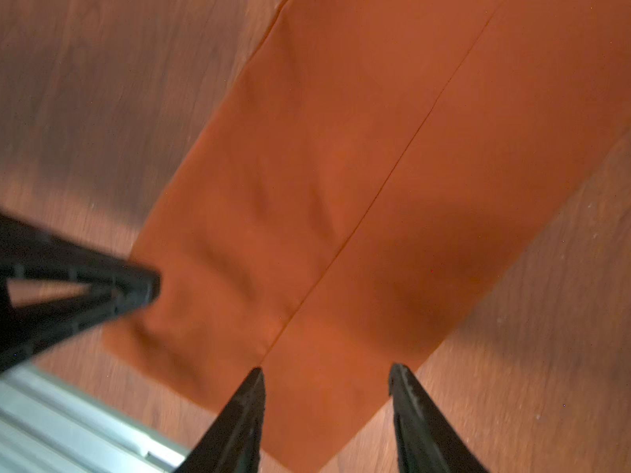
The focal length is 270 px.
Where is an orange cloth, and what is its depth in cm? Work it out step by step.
Pixel: (404, 135)
Opposite edges: (261, 46), (509, 263)
Size in pixels = sqrt((509 - 261)^2 + (263 - 46)^2) = 330 px
Actual size ≈ 22.9 cm
Depth = focal length * actual size / size in pixels = 270 * 22.9 / 330 = 18.7 cm
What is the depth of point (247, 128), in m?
0.200
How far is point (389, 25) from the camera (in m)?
0.188
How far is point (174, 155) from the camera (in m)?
0.213
